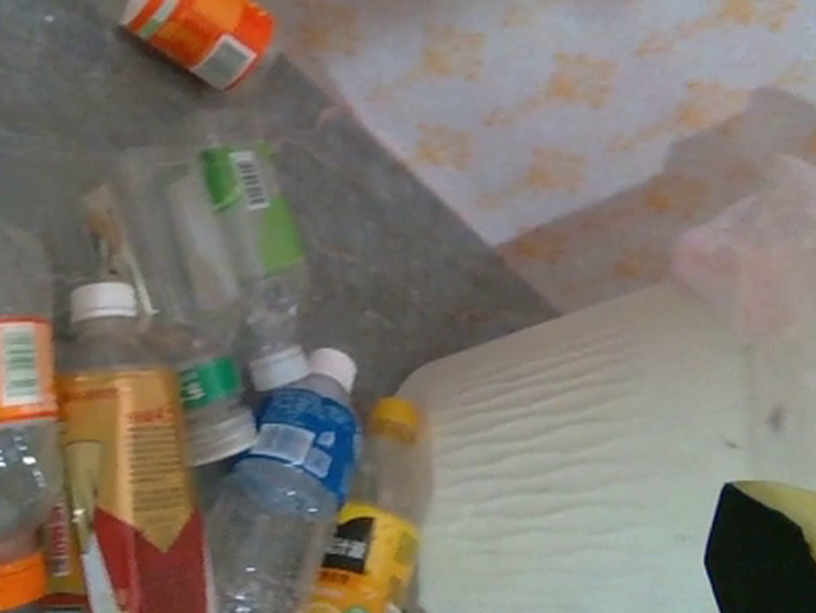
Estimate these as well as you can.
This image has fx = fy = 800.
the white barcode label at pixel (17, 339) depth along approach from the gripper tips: 20.0cm
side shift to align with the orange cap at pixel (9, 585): Left: 11.8cm
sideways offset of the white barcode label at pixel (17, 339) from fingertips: Left: 12.0cm
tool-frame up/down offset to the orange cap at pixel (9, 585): Down: 18.7cm
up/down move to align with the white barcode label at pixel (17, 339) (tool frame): Down: 10.8cm
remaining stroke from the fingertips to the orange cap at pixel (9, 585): 14.7cm
